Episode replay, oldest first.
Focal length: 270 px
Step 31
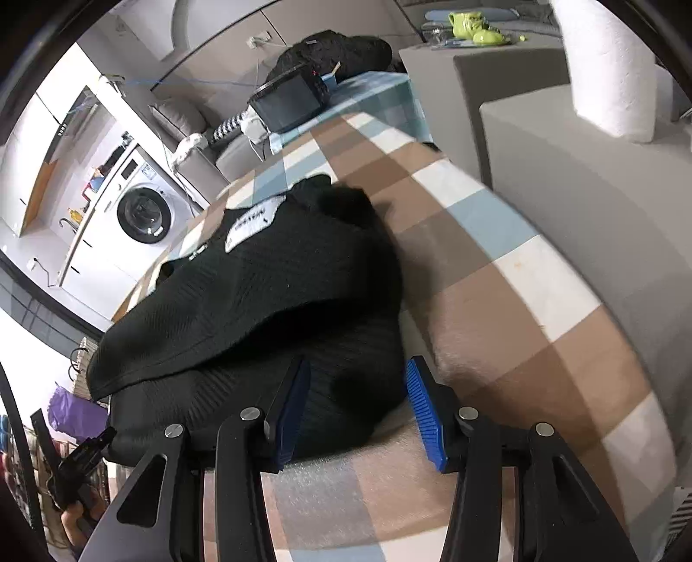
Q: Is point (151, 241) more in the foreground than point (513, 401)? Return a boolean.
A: False
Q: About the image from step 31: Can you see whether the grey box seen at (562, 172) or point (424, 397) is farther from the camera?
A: The grey box seen at (562, 172).
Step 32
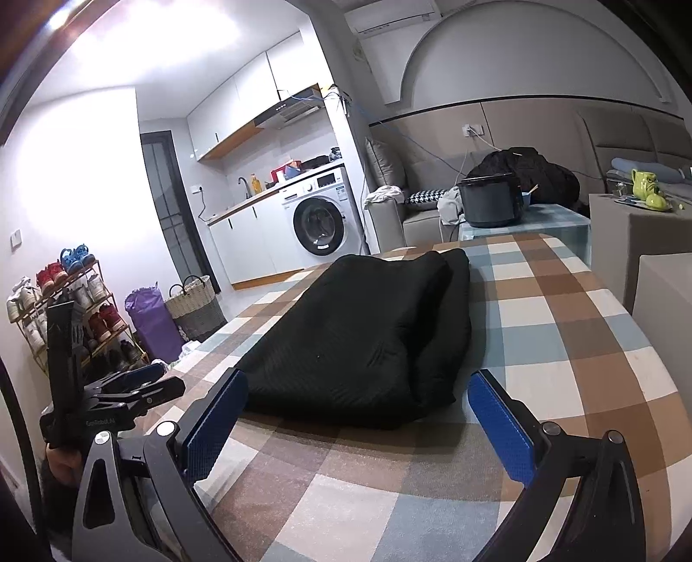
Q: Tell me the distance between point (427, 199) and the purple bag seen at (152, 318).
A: 86.8 inches.
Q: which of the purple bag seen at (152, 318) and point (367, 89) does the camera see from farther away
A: Point (367, 89).
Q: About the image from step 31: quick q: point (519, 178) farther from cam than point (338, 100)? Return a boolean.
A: False
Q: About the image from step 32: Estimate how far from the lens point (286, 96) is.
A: 81.7 inches.
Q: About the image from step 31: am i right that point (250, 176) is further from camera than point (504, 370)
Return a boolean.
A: True
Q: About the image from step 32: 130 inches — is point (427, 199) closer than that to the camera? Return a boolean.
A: True
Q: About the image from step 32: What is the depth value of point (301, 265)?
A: 104.9 inches.
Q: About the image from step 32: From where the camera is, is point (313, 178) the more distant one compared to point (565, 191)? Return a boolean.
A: True
